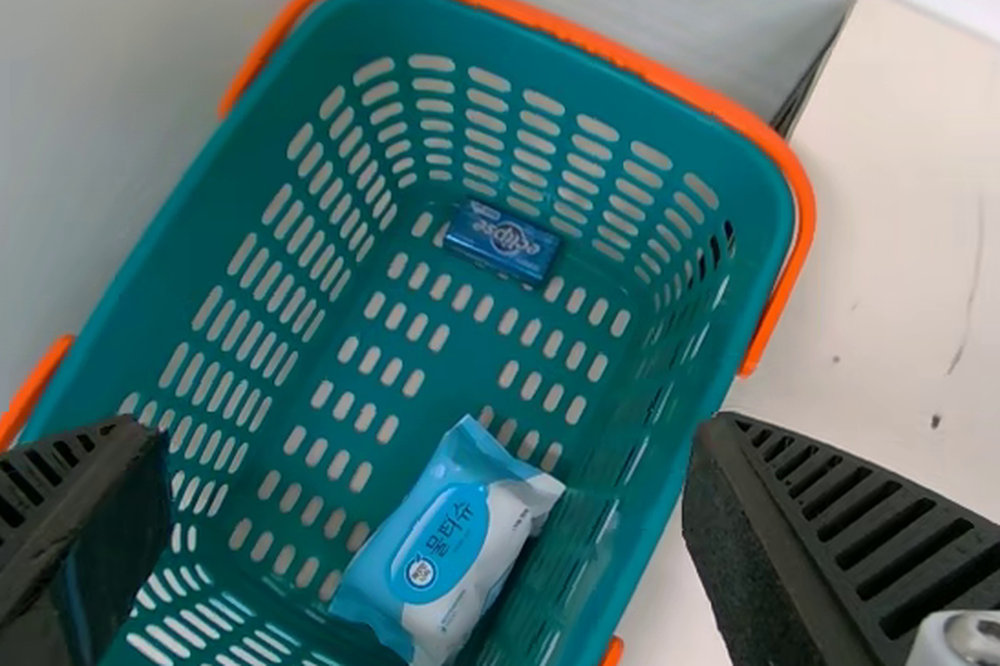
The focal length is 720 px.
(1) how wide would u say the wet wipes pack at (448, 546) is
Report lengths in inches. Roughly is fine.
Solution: 3 in
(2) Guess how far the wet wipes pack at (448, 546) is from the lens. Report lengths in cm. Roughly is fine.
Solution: 43 cm
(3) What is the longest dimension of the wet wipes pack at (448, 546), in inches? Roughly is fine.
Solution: 6 in
